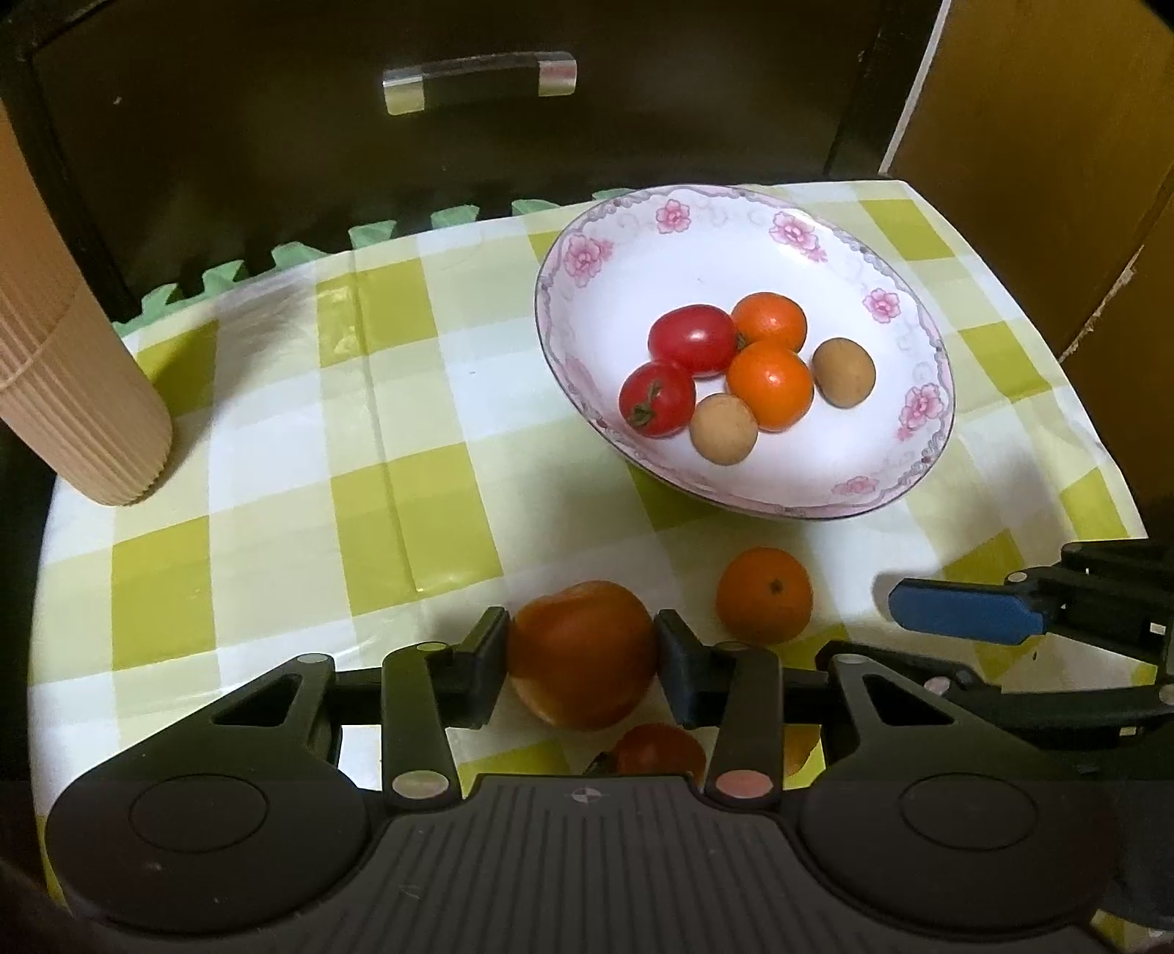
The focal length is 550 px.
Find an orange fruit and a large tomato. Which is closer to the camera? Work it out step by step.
Orange fruit: pixel (768, 376), depth ≈ 19.1 cm
Large tomato: pixel (580, 650), depth ≈ 12.8 cm
Comparison: 12.8 < 19.1
Closer to the camera: large tomato
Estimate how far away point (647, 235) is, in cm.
24.3
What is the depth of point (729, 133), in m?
0.265
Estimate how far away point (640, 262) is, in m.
0.242
